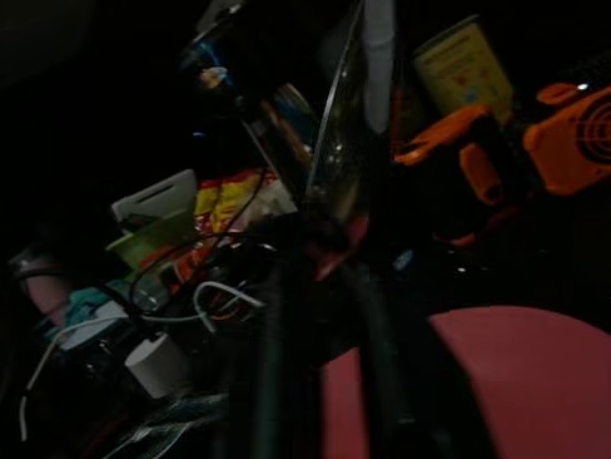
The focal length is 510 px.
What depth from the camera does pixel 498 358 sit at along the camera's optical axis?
0.774ft

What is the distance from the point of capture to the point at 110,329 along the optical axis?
0.802 m

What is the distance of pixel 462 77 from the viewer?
458 mm

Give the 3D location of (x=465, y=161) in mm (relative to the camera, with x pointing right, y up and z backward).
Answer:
(118, 52, -373)

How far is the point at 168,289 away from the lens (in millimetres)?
670

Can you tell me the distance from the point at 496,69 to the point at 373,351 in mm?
435

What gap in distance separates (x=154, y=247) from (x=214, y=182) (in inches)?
10.96

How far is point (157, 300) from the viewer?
2.224 ft

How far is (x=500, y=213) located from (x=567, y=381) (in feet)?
0.664

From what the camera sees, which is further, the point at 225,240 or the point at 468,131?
the point at 225,240

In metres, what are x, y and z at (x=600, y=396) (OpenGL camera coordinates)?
(0.105, -0.059, -0.187)

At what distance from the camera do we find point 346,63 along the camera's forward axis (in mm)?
115

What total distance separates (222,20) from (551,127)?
0.259 m

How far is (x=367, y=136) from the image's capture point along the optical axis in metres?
0.111

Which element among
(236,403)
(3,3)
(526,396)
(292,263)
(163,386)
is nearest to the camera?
(236,403)

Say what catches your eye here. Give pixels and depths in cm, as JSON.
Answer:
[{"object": "plate", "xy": [539, 401], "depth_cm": 20.5}, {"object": "spoon", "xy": [371, 63], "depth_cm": 11.1}]

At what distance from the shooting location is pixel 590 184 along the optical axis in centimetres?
34.2

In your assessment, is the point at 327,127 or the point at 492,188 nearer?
the point at 327,127
